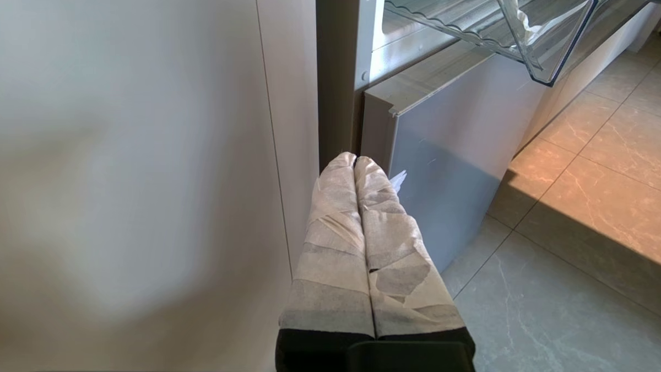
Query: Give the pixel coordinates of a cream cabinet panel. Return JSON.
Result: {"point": [134, 150]}
